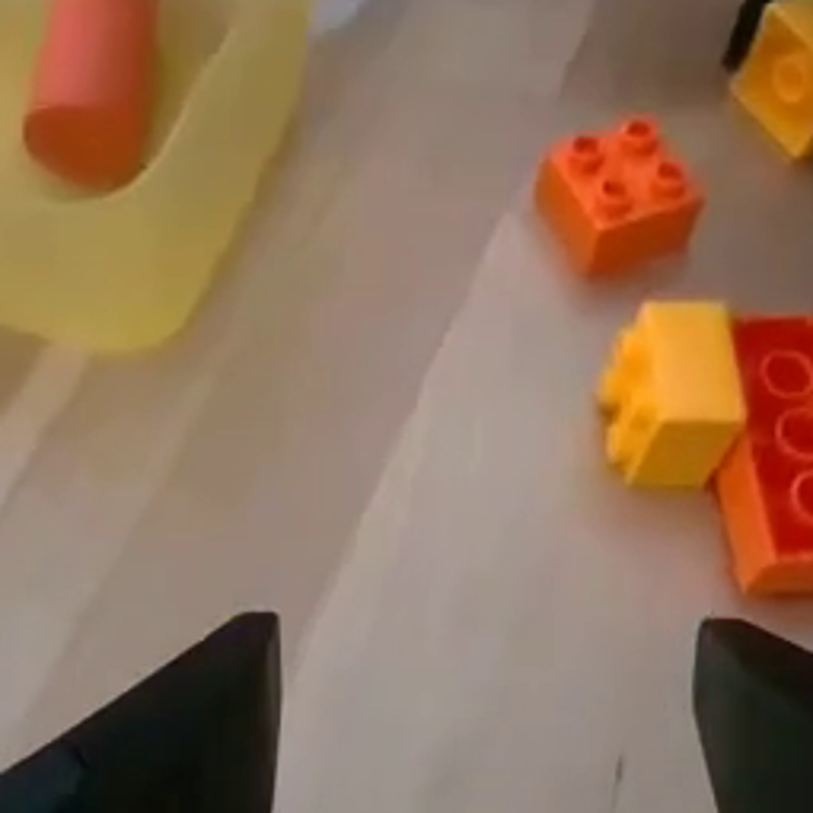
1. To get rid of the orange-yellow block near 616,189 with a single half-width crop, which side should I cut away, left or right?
Right
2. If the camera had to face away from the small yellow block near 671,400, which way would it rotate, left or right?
Left
